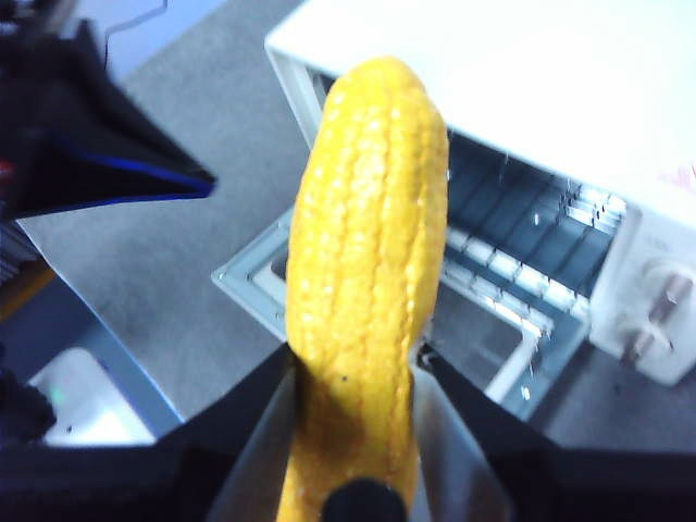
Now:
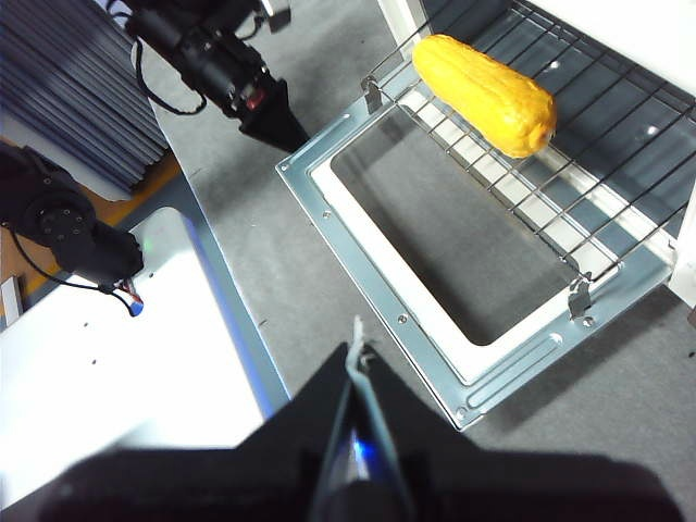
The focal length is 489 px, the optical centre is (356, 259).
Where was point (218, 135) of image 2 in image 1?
[127, 264]
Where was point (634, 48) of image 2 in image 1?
[579, 167]
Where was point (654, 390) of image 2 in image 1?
[601, 424]
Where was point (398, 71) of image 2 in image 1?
hidden
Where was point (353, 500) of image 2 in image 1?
on the gripper
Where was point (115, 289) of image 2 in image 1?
hidden
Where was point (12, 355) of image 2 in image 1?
out of view
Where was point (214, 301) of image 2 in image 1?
hidden
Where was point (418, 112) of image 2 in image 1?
hidden
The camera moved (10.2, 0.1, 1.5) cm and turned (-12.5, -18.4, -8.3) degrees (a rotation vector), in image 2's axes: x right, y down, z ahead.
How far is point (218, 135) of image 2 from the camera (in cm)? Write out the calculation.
Match in image 1: (127, 264)
Lens distortion: small
Without the rotation = (127, 264) rotated by (12.5, 18.4, 8.3) degrees = (304, 139)
Shift in x = 304 - 218 = 86 px
Pixels from centre = 304 - 356 = -52 px
Depth = (focal length * move right - pixels from centre * move ahead) / shift = (489 * 10.2 - (-52) * 1.5) / 86 = (4987.8 - (-78)) / 86 = 5065.8 / 86 = 58.9 cm
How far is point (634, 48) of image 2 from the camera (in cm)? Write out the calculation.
Match in image 1: (579, 167)
Lens distortion: small
Without the rotation = (579, 167) rotated by (12.5, 18.4, 8.3) degrees = (864, 68)
Shift in x = 864 - 634 = 230 px
Pixels from centre = 864 - 356 = 508 px
Depth = (focal length * move right - pixels from centre * move ahead) / shift = (489 * 10.2 - 508 * 1.5) / 230 = (4987.8 - 762) / 230 = 4225.8 / 230 = 18.4 cm
